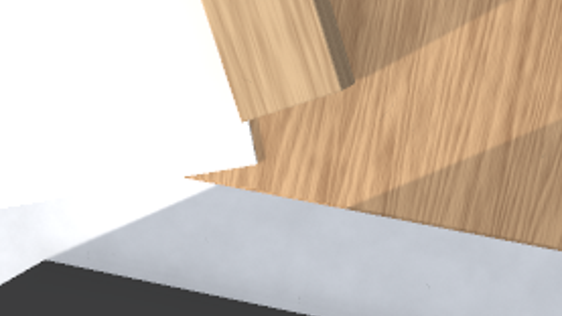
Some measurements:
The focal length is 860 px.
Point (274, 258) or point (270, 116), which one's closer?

Point (270, 116).

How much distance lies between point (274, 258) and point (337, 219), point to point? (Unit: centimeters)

~9.2cm.

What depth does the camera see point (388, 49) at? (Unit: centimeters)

~37.7cm.

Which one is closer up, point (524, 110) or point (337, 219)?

Point (524, 110).

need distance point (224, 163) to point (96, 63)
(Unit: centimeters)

~7.4cm.

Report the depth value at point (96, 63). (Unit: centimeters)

~39.8cm.

